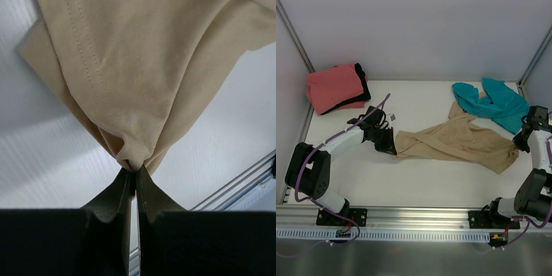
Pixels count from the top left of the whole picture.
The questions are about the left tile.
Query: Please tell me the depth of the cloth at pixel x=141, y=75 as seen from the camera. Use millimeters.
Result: 174 mm
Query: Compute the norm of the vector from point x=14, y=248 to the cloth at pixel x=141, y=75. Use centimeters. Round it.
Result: 16 cm
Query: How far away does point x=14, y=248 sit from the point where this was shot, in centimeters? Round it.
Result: 3 cm
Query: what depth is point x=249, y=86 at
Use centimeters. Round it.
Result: 27 cm
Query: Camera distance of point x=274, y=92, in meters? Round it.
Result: 0.31 m
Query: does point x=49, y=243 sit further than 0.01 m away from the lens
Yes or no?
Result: yes
